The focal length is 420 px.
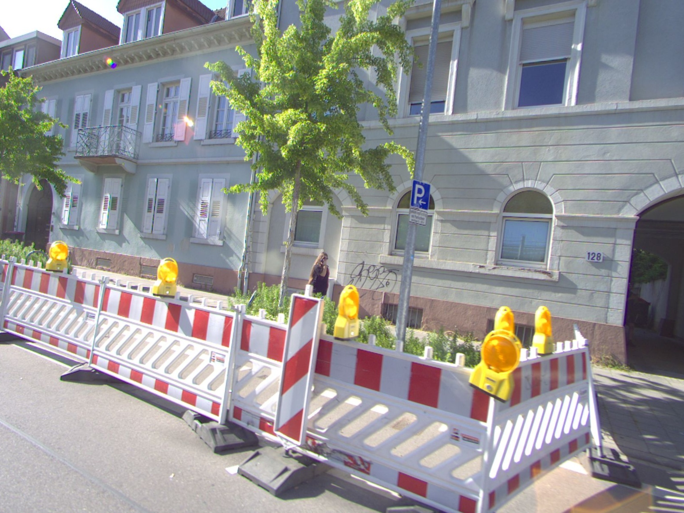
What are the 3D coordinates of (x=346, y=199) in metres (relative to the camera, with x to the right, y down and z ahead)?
(0.12, -1.54, 11.81)

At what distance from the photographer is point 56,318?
7487mm

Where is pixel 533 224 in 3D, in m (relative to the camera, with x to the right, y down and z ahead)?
(4.40, -0.70, 10.00)

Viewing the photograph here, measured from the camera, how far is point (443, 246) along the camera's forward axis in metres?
10.5

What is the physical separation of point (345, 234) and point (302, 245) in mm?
1648

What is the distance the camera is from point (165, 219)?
594 inches

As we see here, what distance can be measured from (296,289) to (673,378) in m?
8.85

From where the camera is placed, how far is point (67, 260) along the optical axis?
17.6 m

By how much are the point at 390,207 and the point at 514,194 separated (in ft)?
9.75

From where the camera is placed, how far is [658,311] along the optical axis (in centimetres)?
2130

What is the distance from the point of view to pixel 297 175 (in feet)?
26.2

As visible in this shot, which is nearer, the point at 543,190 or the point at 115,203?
the point at 543,190

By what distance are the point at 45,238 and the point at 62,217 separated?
6.08 feet

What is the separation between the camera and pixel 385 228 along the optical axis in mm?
11214

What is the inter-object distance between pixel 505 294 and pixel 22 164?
51.8 feet

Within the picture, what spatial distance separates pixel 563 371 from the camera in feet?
12.1

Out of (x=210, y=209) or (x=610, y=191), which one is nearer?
(x=610, y=191)

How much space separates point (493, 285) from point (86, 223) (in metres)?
16.1

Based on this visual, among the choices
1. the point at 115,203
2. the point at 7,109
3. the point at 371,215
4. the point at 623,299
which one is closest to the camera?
the point at 623,299

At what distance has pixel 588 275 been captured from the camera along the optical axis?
9130 millimetres

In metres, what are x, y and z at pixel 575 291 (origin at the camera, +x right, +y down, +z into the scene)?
(4.93, 0.72, 9.20)

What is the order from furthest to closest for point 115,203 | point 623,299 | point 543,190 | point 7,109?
1. point 115,203
2. point 7,109
3. point 543,190
4. point 623,299

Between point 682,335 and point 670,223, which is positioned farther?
point 682,335
